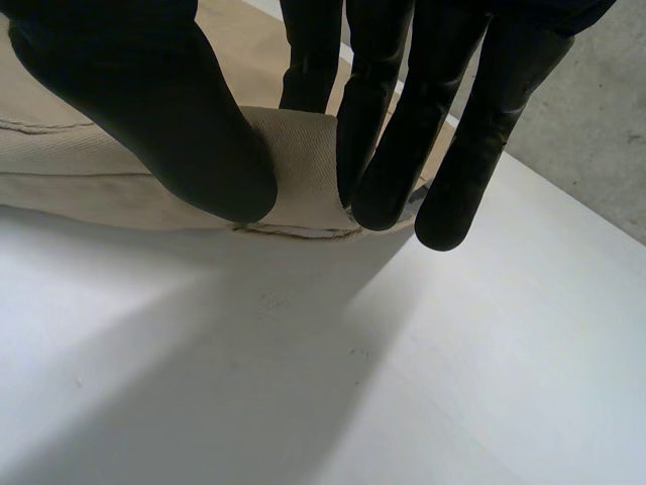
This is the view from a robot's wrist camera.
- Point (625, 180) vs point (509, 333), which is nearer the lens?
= point (509, 333)
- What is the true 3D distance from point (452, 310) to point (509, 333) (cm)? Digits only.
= 5
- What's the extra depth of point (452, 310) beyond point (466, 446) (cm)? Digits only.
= 6
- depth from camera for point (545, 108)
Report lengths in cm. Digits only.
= 58
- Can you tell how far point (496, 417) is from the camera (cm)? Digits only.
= 23
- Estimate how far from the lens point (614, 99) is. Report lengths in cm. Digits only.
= 54
